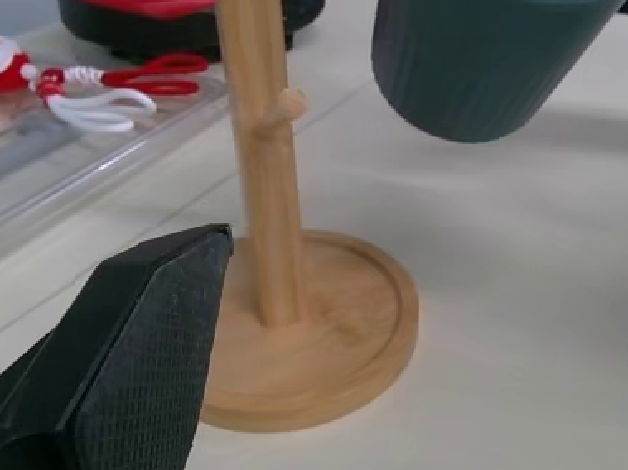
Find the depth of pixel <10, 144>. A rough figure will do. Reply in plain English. Maybe 46 centimetres.
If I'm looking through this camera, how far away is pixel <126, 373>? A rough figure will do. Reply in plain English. It's roughly 7 centimetres from the lens.
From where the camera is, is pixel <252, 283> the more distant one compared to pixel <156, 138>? no
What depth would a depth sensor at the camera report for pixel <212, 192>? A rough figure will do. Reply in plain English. Roughly 41 centimetres from the viewpoint.
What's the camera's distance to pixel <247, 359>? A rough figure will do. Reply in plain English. It's roughly 29 centimetres from the lens.
